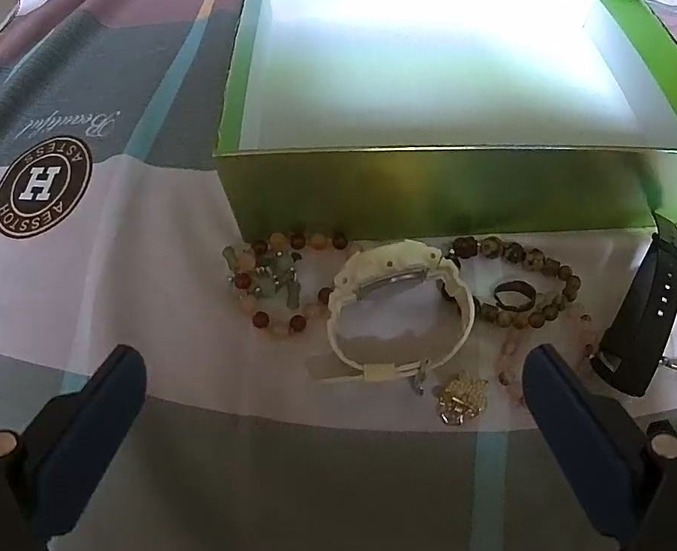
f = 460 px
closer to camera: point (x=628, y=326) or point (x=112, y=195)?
Point (x=628, y=326).
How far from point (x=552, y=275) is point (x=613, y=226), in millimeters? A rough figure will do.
~54 millimeters.
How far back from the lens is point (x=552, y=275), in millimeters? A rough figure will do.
~225 millimeters.
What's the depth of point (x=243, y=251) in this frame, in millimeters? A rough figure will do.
~219 millimeters.
